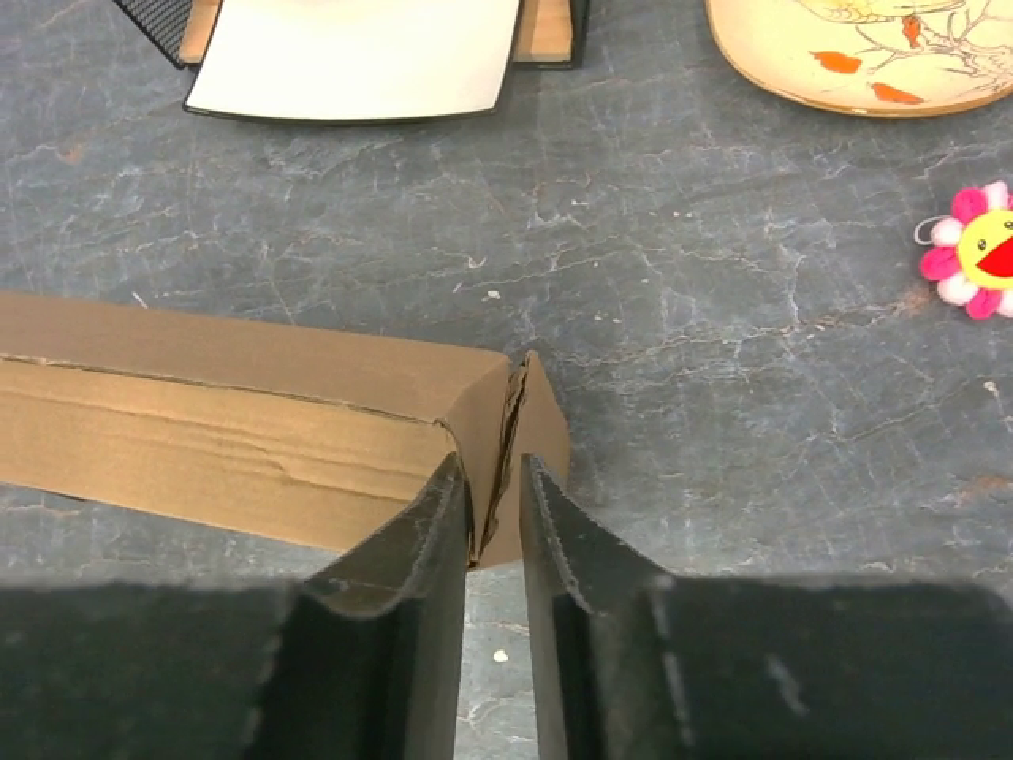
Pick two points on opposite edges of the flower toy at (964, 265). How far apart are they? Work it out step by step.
Real size ≈ 6.0 cm
Edges: (964, 189), (964, 307)
Size in the image = 307 - 189 = 118 px
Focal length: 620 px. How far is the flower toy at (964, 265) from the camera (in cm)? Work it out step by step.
Distance = focal length · real size / size in the image = 620 · 6.0 / 118 = 31.5 cm
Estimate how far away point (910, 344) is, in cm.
32.2
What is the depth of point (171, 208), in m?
0.432
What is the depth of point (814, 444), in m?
0.321
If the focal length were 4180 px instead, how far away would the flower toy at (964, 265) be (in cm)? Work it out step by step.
Distance = focal length · real size / size in the image = 4180 · 6.0 / 118 = 212.5 cm
